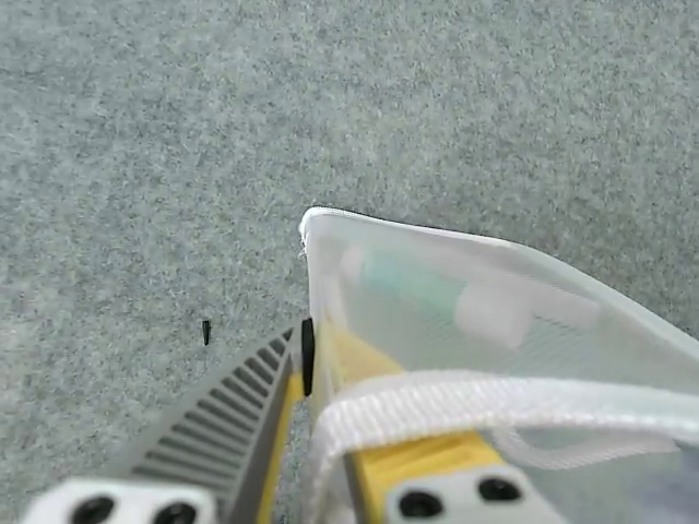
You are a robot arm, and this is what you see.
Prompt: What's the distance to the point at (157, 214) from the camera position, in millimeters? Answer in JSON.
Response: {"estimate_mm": 249}

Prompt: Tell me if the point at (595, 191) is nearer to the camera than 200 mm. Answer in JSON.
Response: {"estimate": false}

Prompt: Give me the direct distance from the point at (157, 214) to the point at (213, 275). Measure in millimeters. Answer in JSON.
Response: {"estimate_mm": 41}

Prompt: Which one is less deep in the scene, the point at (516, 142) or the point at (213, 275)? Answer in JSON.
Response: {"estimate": "point at (213, 275)"}

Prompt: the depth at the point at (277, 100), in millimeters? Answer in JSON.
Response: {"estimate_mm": 266}

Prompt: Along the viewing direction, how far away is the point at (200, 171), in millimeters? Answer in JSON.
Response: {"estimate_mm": 255}

